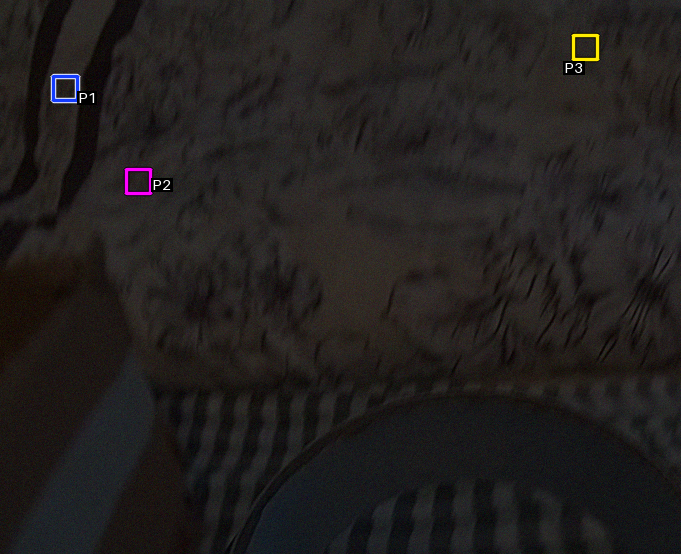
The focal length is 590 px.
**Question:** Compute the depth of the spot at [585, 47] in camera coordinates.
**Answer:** 49.4 centimeters or so.

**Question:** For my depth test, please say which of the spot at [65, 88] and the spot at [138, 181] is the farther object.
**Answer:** The spot at [65, 88] is further away.

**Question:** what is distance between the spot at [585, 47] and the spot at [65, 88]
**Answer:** About 55.5 centimeters.

